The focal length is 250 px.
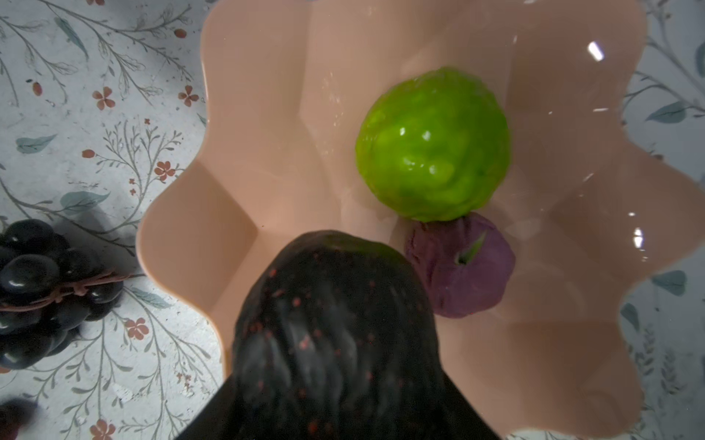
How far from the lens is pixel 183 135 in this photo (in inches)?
6.59

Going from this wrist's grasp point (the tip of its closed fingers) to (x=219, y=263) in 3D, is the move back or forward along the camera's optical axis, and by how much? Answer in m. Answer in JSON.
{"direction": "forward", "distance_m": 0.032}

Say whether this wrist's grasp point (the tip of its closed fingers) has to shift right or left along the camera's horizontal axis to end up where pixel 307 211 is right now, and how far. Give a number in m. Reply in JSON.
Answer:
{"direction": "left", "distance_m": 0.020}

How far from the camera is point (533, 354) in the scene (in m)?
0.143

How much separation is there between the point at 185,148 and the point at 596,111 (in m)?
0.242

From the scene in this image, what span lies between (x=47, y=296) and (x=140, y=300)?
0.048m

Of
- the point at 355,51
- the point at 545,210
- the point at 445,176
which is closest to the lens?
the point at 445,176

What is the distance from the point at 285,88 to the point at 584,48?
0.150 m

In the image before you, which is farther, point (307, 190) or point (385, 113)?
point (307, 190)

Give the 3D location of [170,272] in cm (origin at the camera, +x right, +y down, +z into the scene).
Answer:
(-7.5, 2.4, 10.9)

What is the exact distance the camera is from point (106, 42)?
162 millimetres

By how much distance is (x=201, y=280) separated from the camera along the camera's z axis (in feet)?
0.390

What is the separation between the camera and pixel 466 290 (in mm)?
121

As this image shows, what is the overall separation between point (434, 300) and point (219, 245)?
115 mm

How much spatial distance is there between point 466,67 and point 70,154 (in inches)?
10.08

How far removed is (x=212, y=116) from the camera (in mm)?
116

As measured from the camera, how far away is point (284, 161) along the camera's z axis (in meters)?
0.145

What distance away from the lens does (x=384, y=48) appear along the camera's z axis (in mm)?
138

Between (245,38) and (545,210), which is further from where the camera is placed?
(545,210)

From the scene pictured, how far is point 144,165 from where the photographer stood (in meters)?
0.167

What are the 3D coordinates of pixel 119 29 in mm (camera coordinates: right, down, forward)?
(-145, -114, 162)

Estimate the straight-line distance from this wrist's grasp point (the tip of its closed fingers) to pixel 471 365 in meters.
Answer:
0.104

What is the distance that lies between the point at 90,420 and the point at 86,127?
189mm

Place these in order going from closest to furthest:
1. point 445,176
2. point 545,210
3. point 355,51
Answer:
point 445,176 < point 355,51 < point 545,210

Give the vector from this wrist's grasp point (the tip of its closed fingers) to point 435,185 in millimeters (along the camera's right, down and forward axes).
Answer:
(42, -62, 13)

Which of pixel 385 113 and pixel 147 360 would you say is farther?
pixel 147 360

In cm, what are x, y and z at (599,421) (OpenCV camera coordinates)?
(12.6, 9.4, 12.0)
